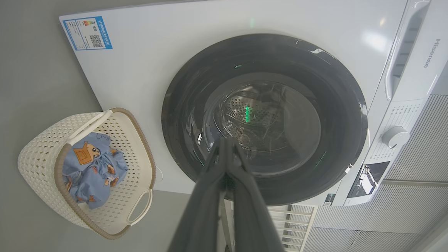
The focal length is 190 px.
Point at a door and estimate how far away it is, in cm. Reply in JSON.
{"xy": [185, 101], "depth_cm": 41.2}
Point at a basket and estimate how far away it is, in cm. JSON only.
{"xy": [38, 155], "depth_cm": 31.9}
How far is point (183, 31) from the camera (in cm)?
36.1
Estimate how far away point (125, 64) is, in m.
0.42
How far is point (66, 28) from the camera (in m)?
0.40
